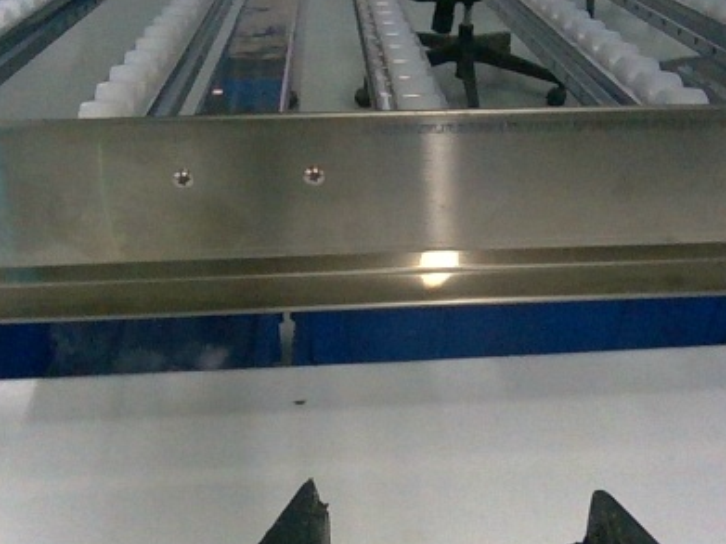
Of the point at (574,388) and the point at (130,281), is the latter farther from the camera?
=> No
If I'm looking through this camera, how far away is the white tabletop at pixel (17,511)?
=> 0.372 m
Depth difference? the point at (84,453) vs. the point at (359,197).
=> 0.061 m
